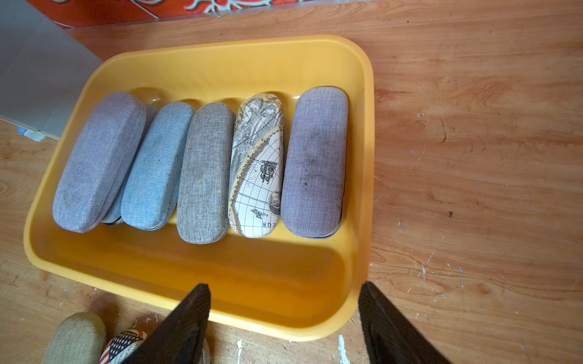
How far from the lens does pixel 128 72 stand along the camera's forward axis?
28.8 centimetres

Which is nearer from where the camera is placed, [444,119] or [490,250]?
[490,250]

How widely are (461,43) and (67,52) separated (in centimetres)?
52.3

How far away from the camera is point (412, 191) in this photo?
8.40 inches

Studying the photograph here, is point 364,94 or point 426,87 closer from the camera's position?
point 364,94

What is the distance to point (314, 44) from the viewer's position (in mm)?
207

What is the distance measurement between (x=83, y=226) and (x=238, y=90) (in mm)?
235

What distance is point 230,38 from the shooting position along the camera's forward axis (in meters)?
0.342

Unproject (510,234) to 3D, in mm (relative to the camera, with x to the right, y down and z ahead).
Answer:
(204, 48, 185)

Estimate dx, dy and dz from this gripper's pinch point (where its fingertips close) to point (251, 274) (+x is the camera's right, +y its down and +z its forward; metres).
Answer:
(-0.038, 0.047, 0.127)

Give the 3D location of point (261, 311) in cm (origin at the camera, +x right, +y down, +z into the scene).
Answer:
(-2.0, 9.9, 16.4)

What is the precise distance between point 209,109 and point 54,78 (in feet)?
0.780

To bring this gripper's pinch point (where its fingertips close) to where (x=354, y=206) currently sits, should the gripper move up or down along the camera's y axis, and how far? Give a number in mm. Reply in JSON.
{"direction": "up", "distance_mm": 28}

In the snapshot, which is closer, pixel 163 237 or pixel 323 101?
pixel 323 101

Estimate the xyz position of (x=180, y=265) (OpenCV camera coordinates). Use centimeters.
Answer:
(-11.9, 9.3, 23.2)

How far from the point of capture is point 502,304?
0.570ft

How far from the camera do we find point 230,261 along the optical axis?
23.3 cm

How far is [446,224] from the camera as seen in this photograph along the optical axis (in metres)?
0.199

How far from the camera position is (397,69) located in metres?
0.255

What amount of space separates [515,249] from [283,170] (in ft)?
0.727

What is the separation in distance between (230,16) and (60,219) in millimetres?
369

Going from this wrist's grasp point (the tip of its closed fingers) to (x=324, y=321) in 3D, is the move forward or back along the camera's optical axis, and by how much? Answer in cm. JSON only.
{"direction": "forward", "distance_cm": 4.6}

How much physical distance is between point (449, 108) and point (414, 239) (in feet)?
0.469

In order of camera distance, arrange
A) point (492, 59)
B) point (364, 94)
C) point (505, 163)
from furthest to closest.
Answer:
point (492, 59)
point (505, 163)
point (364, 94)

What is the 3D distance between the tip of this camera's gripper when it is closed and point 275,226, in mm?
113

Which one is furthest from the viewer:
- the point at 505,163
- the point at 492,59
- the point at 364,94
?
the point at 492,59

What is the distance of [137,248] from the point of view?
257mm
